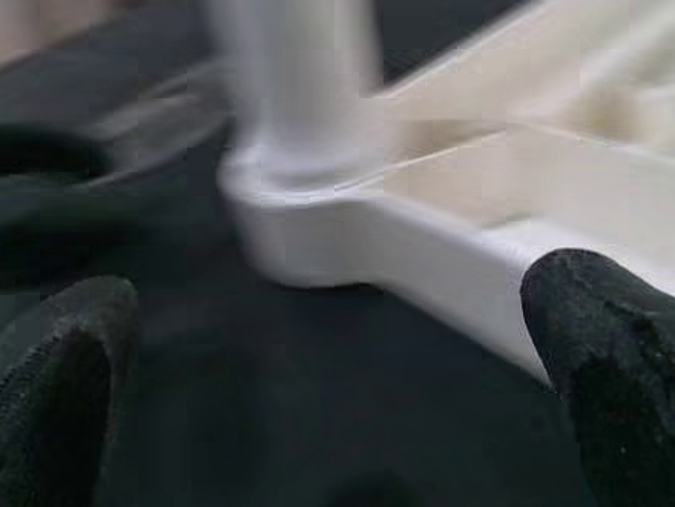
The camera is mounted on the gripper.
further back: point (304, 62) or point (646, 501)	point (304, 62)
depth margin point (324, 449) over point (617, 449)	8.0 cm
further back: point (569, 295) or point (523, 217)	point (523, 217)
